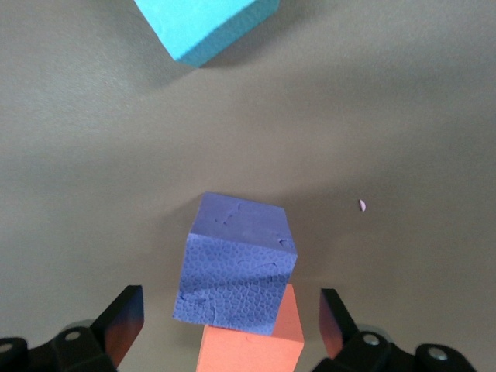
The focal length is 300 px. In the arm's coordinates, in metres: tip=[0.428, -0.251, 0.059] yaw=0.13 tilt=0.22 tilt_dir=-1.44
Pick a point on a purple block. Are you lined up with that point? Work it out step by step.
Purple block: at (235, 267)
Where the gripper would land: (232, 297)
Offset right in the image ≈ 0.003 m
Offset up in the image ≈ 0.020 m
Image right, in the arm's axes = (cos(yaw), sin(yaw)) = (cos(0.13), sin(0.13)) = (0.992, 0.130)
Image up, in the arm's axes = (-sin(yaw), cos(yaw)) = (-0.130, 0.992)
Move = offset right * image right + offset up * image up = 0.003 * (0.992, 0.130) + 0.020 * (-0.130, 0.992) = (0.000, 0.020) m
New position = tip + move = (0.428, -0.251) + (0.000, 0.020) = (0.428, -0.231) m
Length of the move = sqrt(0.000^2 + 0.020^2) = 0.02000 m
Lined up (within 0.02 m)? 0.02000 >= 0.02, so no
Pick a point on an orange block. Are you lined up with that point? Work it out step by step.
Orange block: at (252, 346)
Where the gripper would land: (232, 297)
Offset right in the image ≈ 0.010 m
Offset up in the image ≈ -0.040 m
Image right, in the arm's axes = (cos(yaw), sin(yaw)) = (cos(0.13), sin(0.13)) = (0.992, 0.130)
Image up, in the arm's axes = (-sin(yaw), cos(yaw)) = (-0.130, 0.992)
Move = offset right * image right + offset up * image up = 0.010 * (0.992, 0.130) + (-0.040) * (-0.130, 0.992) = (0.015, -0.038) m
New position = tip + move = (0.428, -0.251) + (0.015, -0.038) = (0.443, -0.289) m
Length of the move = sqrt(0.015^2 + (-0.038)^2) = 0.041 m
Lined up (within 0.02 m)? 0.041 >= 0.02, so no
